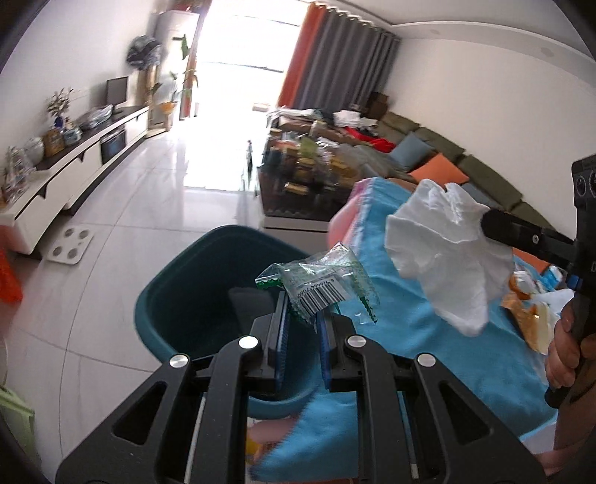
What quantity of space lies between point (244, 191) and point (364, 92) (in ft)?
7.539

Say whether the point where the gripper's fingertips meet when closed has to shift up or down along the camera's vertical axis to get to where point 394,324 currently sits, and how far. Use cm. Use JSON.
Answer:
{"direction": "down", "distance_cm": 3.5}

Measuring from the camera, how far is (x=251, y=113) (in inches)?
118.36

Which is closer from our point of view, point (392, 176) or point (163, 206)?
point (163, 206)

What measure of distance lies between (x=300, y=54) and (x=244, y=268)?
9.414 ft

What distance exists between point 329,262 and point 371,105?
2984mm

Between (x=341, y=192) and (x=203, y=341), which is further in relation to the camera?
(x=341, y=192)

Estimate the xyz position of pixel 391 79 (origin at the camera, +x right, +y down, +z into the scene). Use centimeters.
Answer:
(118.5, -208.4, 232.0)

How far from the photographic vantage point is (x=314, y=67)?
7.343 ft

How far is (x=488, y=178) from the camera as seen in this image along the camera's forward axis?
118.6cm

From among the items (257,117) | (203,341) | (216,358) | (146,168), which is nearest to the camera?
(216,358)

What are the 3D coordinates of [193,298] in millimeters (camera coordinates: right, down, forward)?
(-126, 72, 242)

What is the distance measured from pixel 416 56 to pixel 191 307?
318.0 centimetres

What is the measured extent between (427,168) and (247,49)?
9.062 ft

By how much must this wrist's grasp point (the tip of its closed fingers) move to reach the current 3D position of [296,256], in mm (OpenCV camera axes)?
(-6, -12, 142)

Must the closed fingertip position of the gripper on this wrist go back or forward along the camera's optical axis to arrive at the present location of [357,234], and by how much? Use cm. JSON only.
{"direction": "forward", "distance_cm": 13.1}

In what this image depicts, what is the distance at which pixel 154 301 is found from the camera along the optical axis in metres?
0.182

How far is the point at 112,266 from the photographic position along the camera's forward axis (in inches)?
27.81

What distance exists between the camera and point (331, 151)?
3.371ft

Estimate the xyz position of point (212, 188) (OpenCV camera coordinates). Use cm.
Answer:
(-56.2, -31.4, 136.0)

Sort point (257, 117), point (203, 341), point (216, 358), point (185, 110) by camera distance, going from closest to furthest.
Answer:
point (216, 358) < point (203, 341) < point (185, 110) < point (257, 117)

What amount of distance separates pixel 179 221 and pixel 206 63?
8.874ft

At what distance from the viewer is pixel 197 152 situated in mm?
1695

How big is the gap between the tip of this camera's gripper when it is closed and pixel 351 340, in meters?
0.059

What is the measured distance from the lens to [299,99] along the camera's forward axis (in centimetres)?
249.8

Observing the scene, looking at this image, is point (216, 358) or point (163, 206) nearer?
point (216, 358)

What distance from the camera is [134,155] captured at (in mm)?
1414
